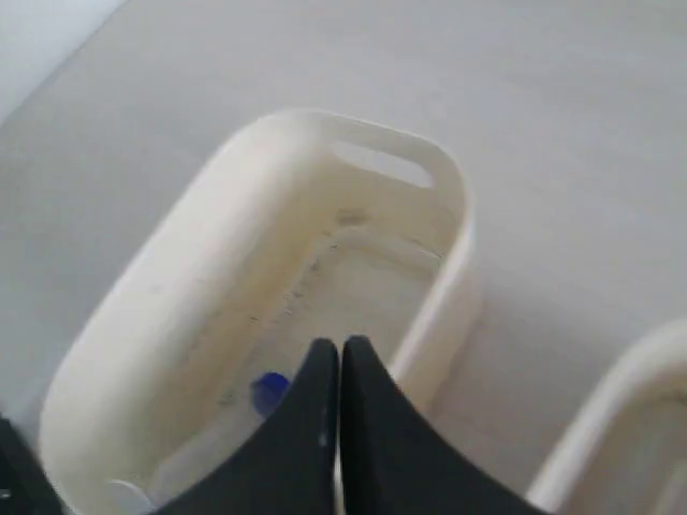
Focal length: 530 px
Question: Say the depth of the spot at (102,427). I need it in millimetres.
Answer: The camera is 355 mm from the spot at (102,427).

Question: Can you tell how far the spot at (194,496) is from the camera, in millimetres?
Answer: It's roughly 61 mm from the lens.

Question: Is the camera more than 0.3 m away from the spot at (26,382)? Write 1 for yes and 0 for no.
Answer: 1

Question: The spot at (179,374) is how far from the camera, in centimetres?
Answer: Around 40.7 cm.

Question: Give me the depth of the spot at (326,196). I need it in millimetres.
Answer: Roughly 427 mm from the viewpoint.

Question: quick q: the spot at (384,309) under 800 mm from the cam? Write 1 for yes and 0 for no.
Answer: 1

